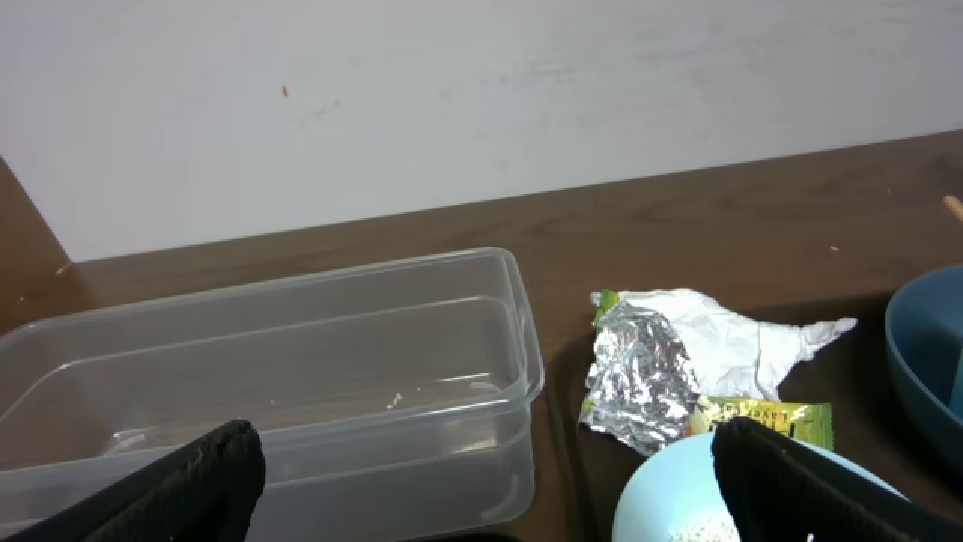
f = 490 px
Is the wrapper located at column 662, row 378 small enough across to fit a 8 centimeters opening?
yes

Give the 3D distance separating the wrapper located at column 662, row 378 and the bowl located at column 707, row 497. Roughly is fine.
8 centimeters

ok so the tub located at column 273, row 378 and the bowl located at column 707, row 497, which one is further away from the camera in this shot
the tub

